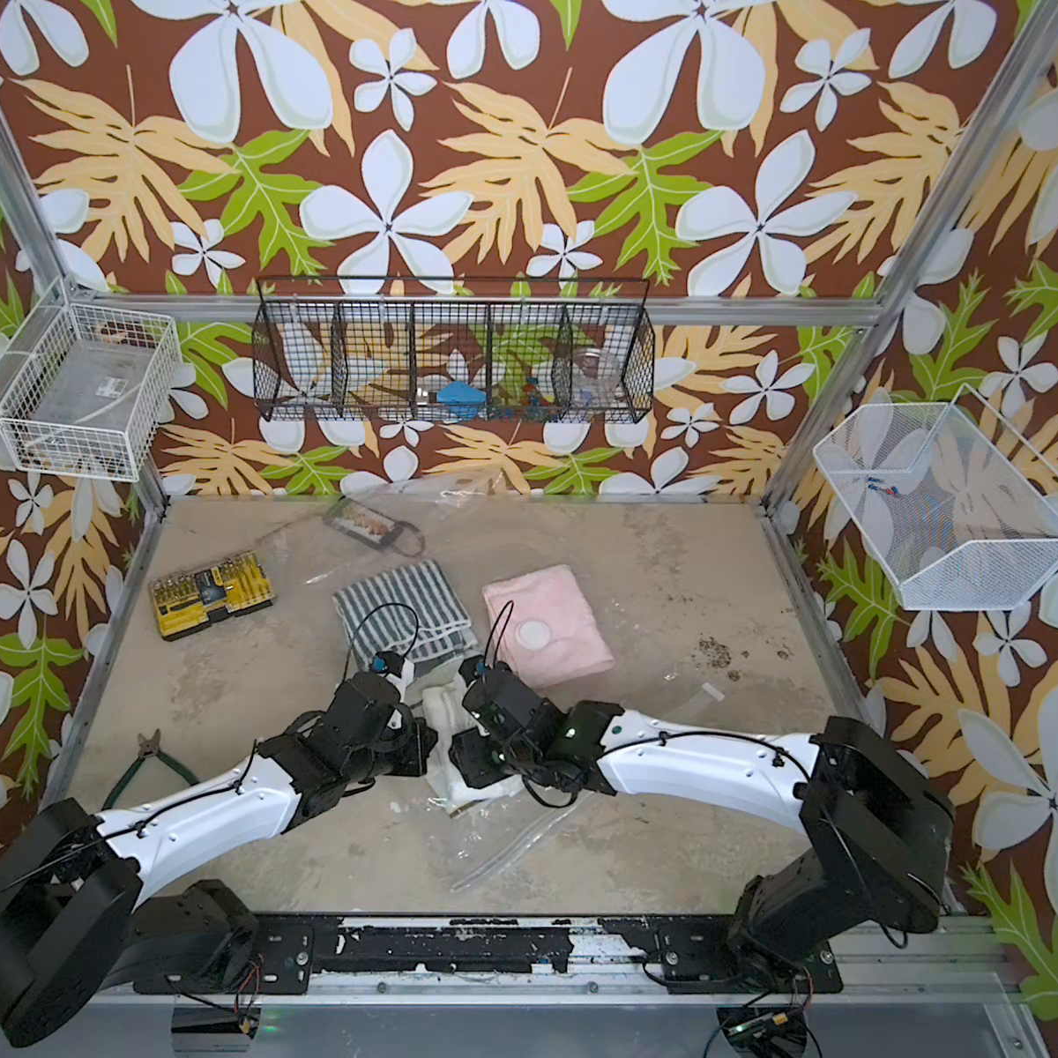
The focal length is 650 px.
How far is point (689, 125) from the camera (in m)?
0.787
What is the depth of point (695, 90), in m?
0.756
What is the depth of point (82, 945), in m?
0.411
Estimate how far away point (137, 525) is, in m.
1.225
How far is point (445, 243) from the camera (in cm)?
89.3
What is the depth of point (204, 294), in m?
0.951
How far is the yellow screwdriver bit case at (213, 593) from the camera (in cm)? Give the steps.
Physical span: about 18.8 cm
Edges: (156, 612), (270, 574)
Apparent span = sqrt((270 - 156)^2 + (612 - 574)^2) = 120 px
Distance from the camera = focal length * physical span / apparent span = 650 * 18.8 / 120 = 101.8 cm
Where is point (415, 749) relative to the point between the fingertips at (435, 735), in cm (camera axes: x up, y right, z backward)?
1.2, -2.4, 10.5
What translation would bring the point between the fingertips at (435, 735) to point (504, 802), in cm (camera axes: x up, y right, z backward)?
-9.6, 9.3, -1.9
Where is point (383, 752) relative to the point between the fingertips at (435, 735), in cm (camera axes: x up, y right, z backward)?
1.7, -6.0, 13.4
